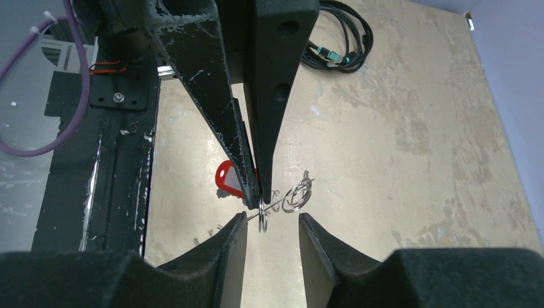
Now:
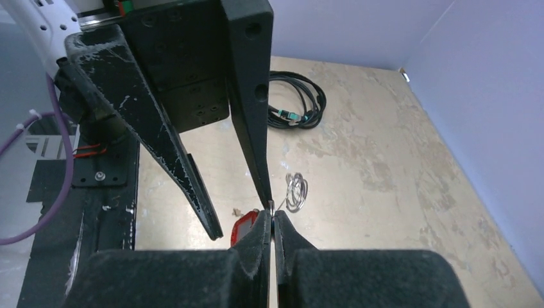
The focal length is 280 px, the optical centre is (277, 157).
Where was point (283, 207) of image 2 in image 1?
[307, 156]
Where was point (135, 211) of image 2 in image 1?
[153, 139]
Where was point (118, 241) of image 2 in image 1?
[135, 168]
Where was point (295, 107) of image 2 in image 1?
[337, 45]
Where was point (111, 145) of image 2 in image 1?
[132, 64]
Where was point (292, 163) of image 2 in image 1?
[324, 110]
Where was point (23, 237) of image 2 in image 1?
[42, 151]
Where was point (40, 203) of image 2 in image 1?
[58, 118]
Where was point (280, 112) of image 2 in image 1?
[319, 49]
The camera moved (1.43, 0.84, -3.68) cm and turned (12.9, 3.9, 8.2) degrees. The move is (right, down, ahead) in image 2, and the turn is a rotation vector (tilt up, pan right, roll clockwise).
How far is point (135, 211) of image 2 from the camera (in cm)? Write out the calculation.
Match in image 1: (153, 139)
Lens distortion: small
With the camera's turn undone = (153, 139) rotated by (-12.9, -3.9, -8.2) degrees = (130, 223)
Parallax in y = 223 - 211 = 12 px
Pixels from centre = 223 - 157 = 66 px
Depth = (focal length × move down - pixels from centre × move ahead) / parallax = (280 × 0.84 - 66 × (-3.68)) / 12 = (235.2 - (-242.88)) / 12 = 478.08 / 12 = 39.8 cm
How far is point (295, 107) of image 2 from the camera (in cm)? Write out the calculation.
Match in image 1: (337, 45)
Lens distortion: small
With the camera's turn undone = (337, 45) rotated by (-12.9, -3.9, -8.2) degrees = (303, 108)
Parallax in x = 303 - 295 = 8 px, too small to triangulate
Estimated depth ≈ 61.8 cm
